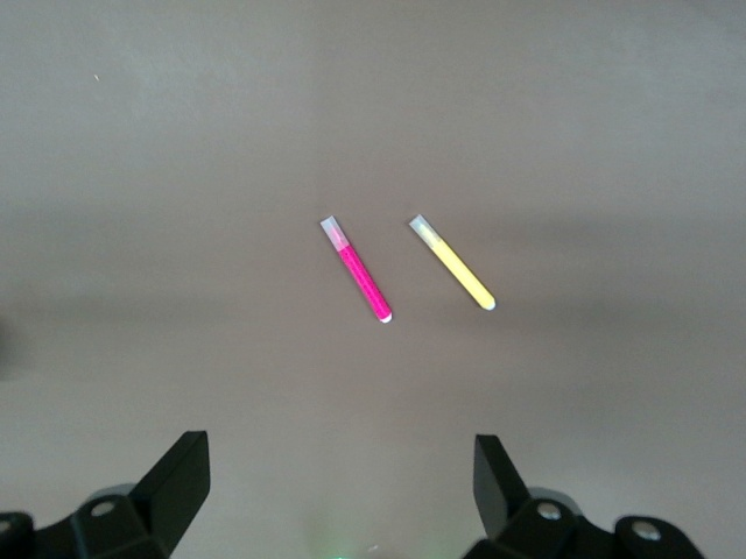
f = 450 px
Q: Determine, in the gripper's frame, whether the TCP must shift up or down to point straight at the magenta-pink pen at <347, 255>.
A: The gripper should go up.
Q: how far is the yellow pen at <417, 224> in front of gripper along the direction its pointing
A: Something like 0.318 m.
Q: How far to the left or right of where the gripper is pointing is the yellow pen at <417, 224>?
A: Roughly 0.058 m right.
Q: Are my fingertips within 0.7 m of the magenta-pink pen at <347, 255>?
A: Yes
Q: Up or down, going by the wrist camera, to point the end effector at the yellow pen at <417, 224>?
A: Move up in the image.
